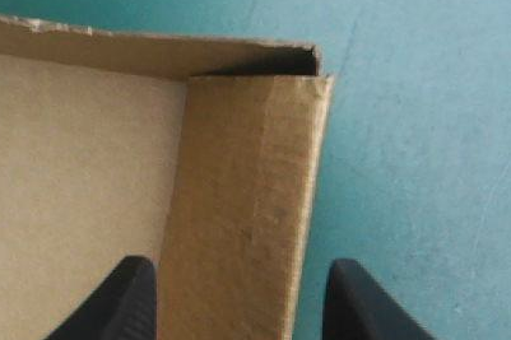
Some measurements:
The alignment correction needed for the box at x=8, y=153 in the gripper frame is 102 millimeters left and 34 millimeters down.
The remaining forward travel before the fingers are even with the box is 160 millimeters.
